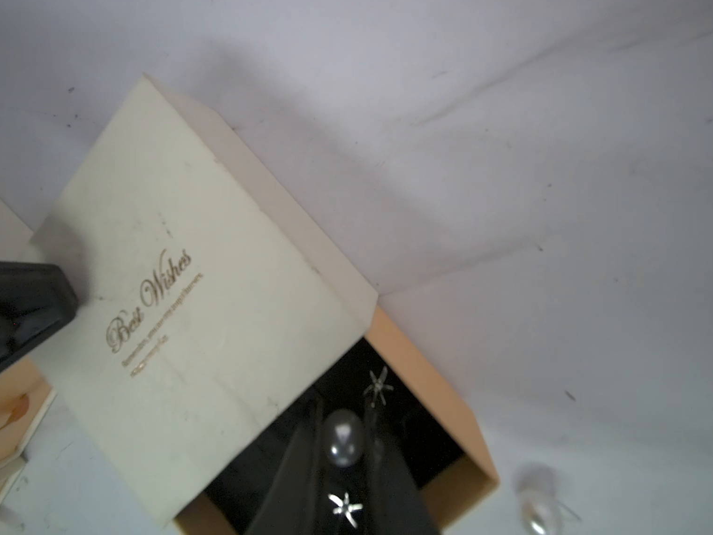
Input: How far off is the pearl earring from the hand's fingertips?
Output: 8 millimetres
